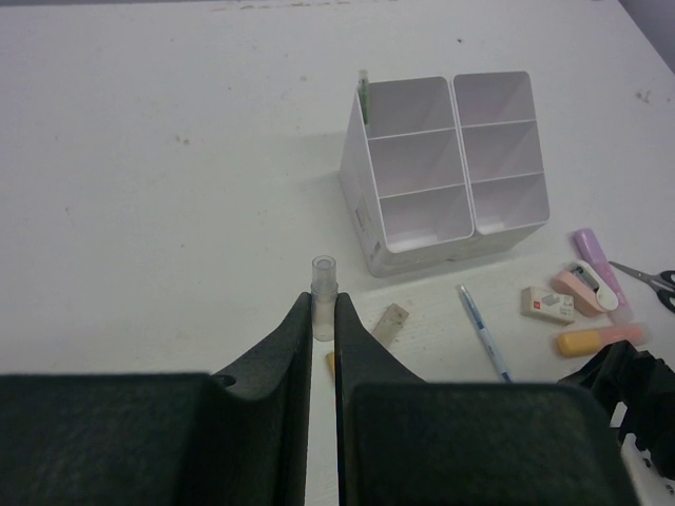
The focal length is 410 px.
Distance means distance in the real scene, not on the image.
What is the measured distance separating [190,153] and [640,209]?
584mm

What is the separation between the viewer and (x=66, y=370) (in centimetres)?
35.9

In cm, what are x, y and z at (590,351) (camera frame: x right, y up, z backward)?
(26.4, -10.2, -43.6)

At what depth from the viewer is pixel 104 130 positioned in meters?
0.463

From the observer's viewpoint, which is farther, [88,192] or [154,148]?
[154,148]

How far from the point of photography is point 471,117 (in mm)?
449

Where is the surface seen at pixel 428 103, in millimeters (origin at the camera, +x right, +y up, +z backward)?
(86, 155, -418)

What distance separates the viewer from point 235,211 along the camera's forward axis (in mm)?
449

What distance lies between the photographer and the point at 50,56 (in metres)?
0.492

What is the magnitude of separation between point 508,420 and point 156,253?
43.2 centimetres

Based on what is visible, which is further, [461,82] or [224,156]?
[224,156]

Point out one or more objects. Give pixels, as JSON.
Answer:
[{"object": "clear-capped pen", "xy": [324, 269]}]

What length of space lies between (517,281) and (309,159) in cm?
28.1

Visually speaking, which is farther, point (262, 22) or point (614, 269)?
point (262, 22)

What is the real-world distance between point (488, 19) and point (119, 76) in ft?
1.840

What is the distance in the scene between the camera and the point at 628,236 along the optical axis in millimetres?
524

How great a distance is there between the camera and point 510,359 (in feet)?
1.410

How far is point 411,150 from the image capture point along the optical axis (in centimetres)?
40.9
